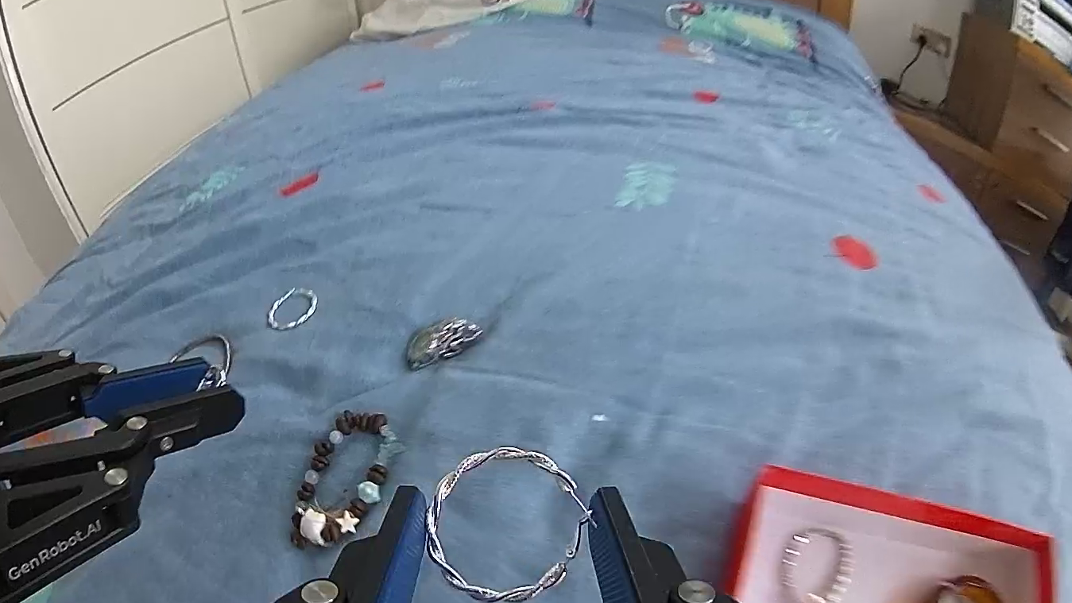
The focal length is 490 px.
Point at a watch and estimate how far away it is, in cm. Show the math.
Pixel: (445, 342)
Opposite edges: (404, 354), (480, 327)
Apparent span = √((480 - 404)² + (354 - 327)²) = 81 px
True span ≈ 5.0 cm
Distance = focal length × true span / apparent span = 490 × 5.0 / 81 = 30.2 cm
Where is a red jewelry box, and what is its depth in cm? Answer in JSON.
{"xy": [894, 508], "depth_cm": 17.2}
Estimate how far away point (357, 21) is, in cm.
158.3
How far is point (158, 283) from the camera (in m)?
0.380
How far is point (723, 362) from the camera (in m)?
0.270
